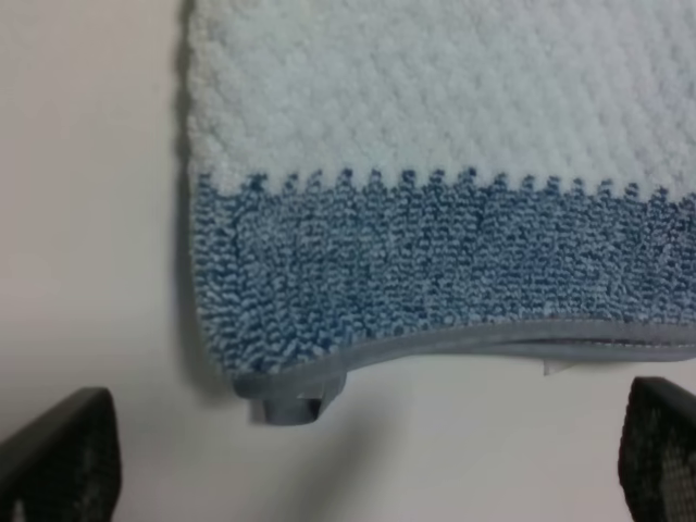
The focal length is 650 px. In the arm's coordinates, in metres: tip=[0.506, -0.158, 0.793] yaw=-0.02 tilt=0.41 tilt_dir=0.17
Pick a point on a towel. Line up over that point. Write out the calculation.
Towel: pixel (433, 176)
Going straight down, the gripper lands at: (303, 355)
Offset right in the image ≈ 0.039 m
Offset up in the image ≈ 0.036 m
Image right, in the arm's axes = (cos(yaw), sin(yaw)) = (cos(-0.02), sin(-0.02)) = (1.000, -0.020)
Image up, in the arm's axes = (-sin(yaw), cos(yaw)) = (0.020, 1.000)
Move = offset right · image right + offset up · image up = 0.039 · (1.000, -0.020) + 0.036 · (0.020, 1.000) = (0.040, 0.035) m
New position = tip + move = (0.506, -0.158) + (0.040, 0.035) = (0.546, -0.123) m
Length of the move = √(0.040² + 0.035²) = 0.053 m
Lined up to begin with (within 0.02 m)? 0.053 ≥ 0.02, so no
